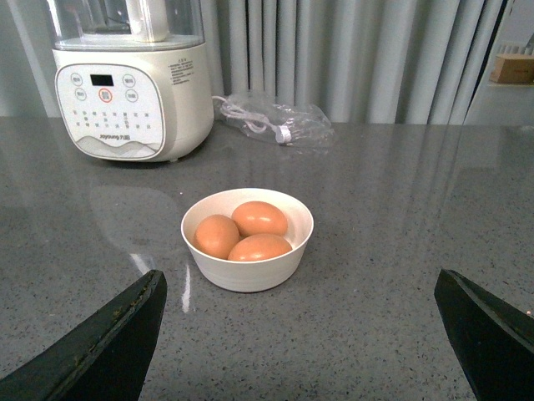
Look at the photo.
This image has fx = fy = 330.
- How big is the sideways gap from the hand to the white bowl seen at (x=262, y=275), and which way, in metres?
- 0.013 m to the left.
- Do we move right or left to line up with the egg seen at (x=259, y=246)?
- Left.
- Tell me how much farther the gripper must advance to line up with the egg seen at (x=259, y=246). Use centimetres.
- About 14.4 cm.
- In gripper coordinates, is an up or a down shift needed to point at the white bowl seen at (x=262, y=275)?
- Down.
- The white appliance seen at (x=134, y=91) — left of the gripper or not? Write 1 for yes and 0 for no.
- 1
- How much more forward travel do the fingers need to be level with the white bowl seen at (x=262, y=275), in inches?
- About 5.0 in.
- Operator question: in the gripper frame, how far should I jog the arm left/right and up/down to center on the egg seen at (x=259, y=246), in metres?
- 0.015 m to the left; 0.097 m down.
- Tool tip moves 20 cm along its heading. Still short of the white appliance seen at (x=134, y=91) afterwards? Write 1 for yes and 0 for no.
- 1
